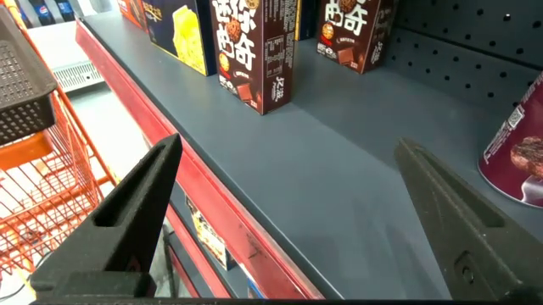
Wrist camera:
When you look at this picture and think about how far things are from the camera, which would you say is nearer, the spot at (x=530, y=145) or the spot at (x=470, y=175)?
the spot at (x=530, y=145)
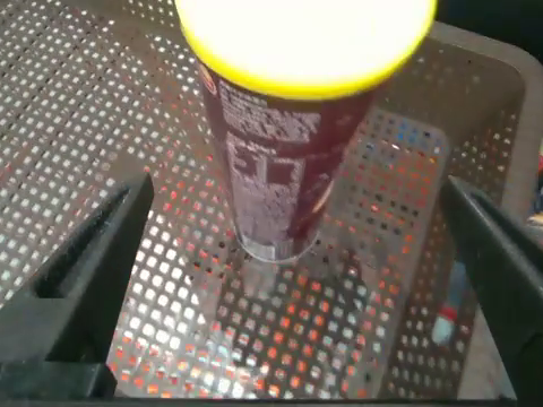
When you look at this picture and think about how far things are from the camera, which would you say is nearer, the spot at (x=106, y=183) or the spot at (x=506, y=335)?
the spot at (x=506, y=335)
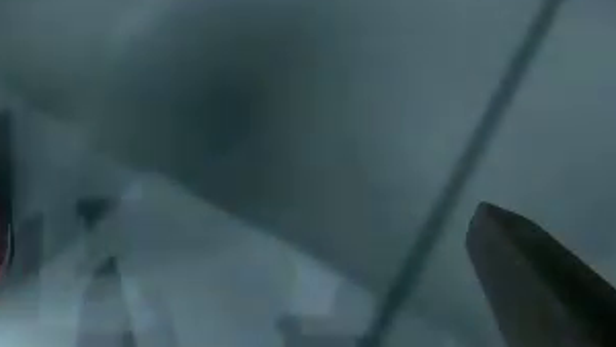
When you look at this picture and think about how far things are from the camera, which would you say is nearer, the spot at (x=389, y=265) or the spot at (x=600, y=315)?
the spot at (x=600, y=315)
